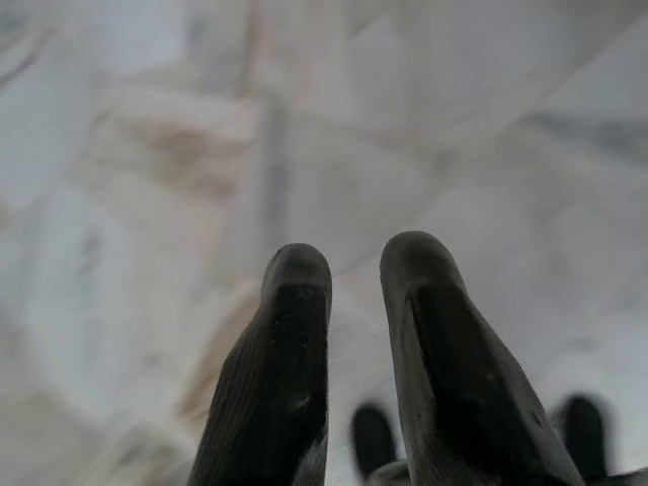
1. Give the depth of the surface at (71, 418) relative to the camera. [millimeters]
793mm.
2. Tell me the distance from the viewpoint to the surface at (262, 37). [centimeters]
87.2cm.
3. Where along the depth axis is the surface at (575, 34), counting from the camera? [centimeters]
85.5cm.
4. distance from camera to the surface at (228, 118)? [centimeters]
84.9cm.
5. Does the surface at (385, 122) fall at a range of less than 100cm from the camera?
Yes.
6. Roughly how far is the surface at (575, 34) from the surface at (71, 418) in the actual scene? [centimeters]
128.0cm.
